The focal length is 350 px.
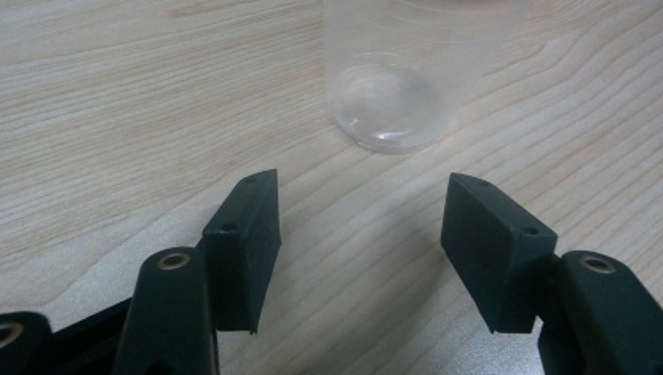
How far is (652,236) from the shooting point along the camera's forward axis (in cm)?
11.9

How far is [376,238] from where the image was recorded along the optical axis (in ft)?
0.364

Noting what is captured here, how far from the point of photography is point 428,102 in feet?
0.461

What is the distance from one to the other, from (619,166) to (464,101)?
6.4 centimetres

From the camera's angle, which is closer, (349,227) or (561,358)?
(561,358)

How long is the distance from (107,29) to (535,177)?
0.613 feet

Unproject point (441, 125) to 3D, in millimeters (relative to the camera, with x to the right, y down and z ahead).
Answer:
(43, -25, 137)

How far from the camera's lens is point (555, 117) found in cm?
14.4

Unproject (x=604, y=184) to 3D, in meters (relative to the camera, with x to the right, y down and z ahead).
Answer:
(0.102, -0.001, 0.129)

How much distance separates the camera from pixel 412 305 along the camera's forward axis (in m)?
0.101

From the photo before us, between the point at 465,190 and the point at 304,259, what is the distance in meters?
0.051

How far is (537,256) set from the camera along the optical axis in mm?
69

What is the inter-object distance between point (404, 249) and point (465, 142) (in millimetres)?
52

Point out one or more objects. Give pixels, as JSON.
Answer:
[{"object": "clear plastic cup", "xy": [384, 93]}]

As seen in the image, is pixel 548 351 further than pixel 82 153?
No

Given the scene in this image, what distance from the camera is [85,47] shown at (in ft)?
0.473

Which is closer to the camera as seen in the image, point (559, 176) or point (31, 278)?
point (31, 278)

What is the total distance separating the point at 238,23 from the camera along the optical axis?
0.522 feet
